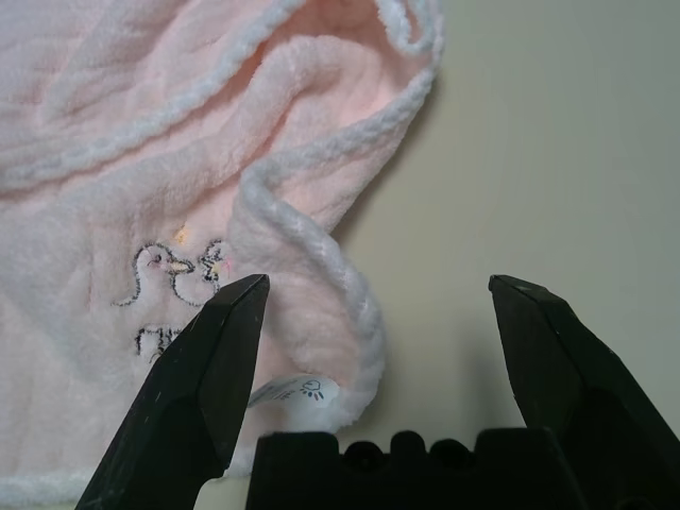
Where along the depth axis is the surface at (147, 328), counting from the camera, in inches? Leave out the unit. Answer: 6.0
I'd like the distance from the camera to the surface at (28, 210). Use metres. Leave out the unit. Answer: 0.159
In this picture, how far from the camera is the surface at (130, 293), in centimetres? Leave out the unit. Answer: 15.6
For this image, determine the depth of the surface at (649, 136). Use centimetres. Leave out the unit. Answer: 22.0
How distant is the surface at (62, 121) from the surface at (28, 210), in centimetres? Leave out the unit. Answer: 4.1
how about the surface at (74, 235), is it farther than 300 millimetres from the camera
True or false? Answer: false
